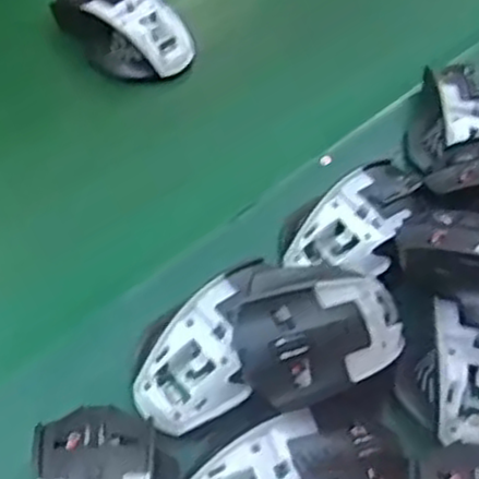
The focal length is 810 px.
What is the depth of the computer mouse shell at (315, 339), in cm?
42.0
